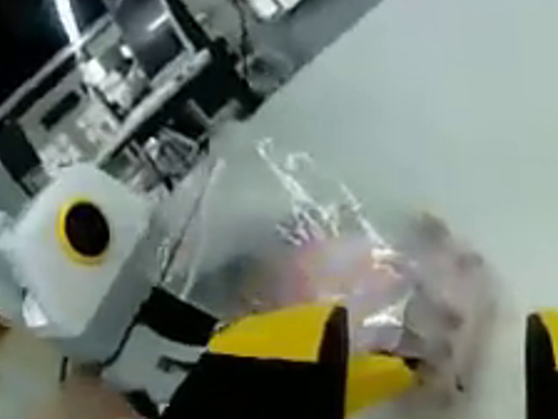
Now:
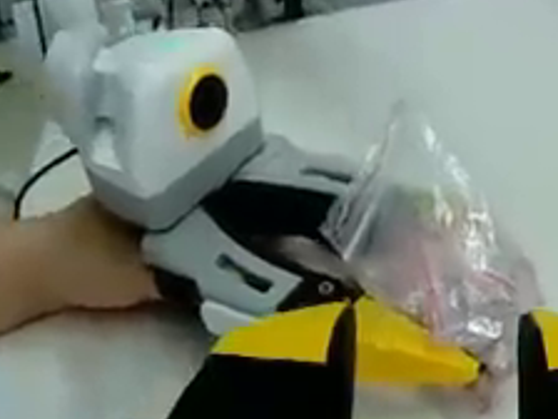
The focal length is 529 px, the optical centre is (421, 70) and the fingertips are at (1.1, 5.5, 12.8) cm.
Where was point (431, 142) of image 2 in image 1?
[298, 164]
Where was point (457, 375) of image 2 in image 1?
[403, 374]
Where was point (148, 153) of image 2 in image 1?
[58, 298]
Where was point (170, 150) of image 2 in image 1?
[78, 286]
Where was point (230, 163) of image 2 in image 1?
[148, 273]
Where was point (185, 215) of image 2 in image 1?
[126, 336]
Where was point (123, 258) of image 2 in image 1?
[106, 395]
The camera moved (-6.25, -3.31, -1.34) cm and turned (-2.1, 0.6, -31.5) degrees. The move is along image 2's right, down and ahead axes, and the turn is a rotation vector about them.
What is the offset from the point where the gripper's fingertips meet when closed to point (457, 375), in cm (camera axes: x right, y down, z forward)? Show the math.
In image 1: (403, 374)
Lens distortion: too large to triangulate
Estimated depth: about 14.5 cm
Right of the camera: about 1.1 cm
Down from the camera: about 9.5 cm
From the fingertips = (right, down, depth) - fingertips = (1.1, 9.5, 14.5) - (1.1, 5.5, 12.8) = (0.0, 4.0, 1.7) cm
Between the fingers? no
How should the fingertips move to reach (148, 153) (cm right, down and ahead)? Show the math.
In image 1: (58, 298)
Lens distortion: too large to triangulate
Estimated depth: about 16.9 cm
Right of the camera: about -9.8 cm
Down from the camera: about 2.9 cm
From the fingertips = (right, down, depth) - fingertips = (-9.8, 2.9, 16.9) - (1.1, 5.5, 12.8) = (-10.9, -2.6, 4.1) cm
Between the fingers? no
